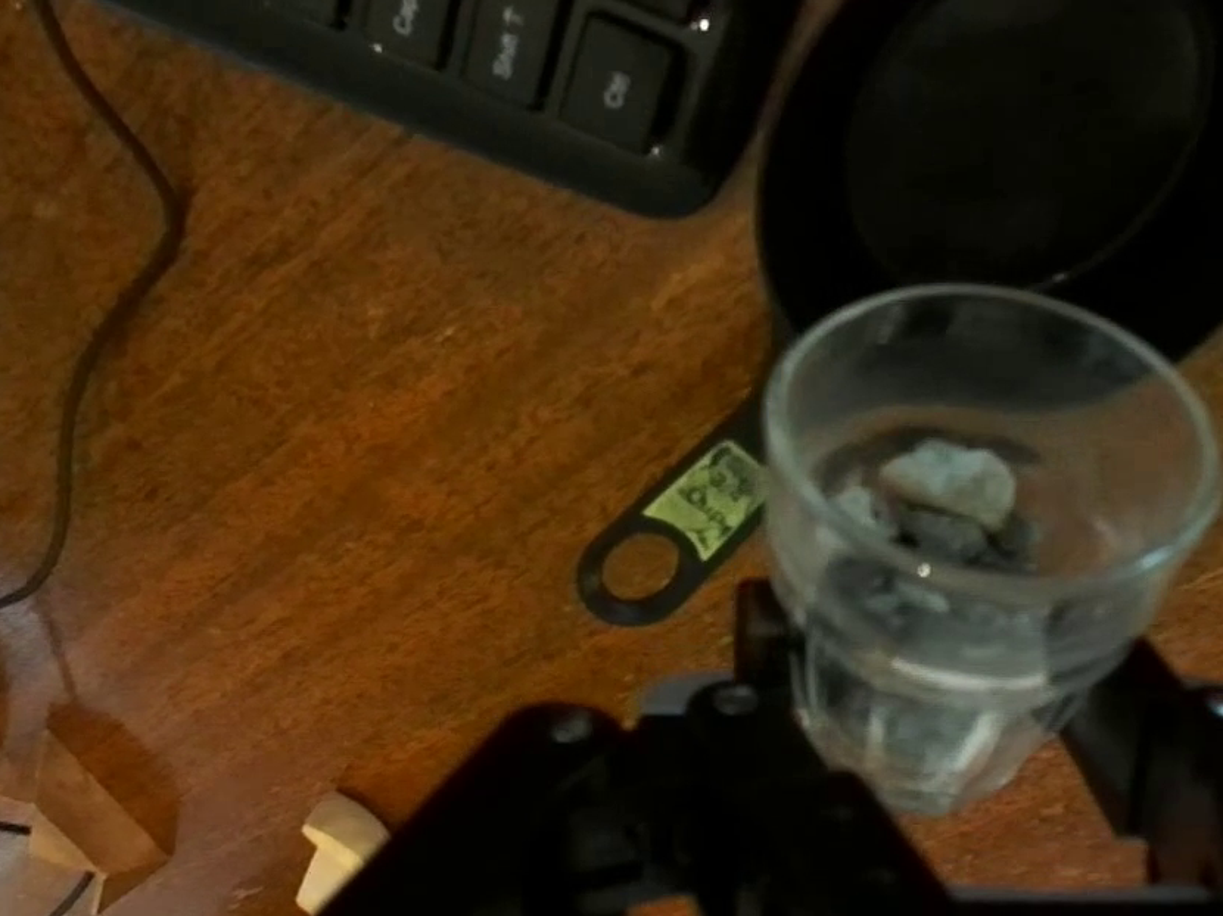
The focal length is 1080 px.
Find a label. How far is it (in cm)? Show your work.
Pixel: (706, 505)
Edges: (686, 472), (740, 527)
Size in the image = √((740 - 686)² + (527 - 472)²) = 77 px
Actual size ≈ 1.5 cm
Distance = focal length · actual size / size in the image = 1080 · 1.5 / 77 = 21.0 cm
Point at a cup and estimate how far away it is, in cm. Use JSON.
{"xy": [995, 454], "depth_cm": 15.3}
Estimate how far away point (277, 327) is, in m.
0.26
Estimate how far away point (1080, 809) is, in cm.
28.8
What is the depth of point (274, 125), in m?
0.23
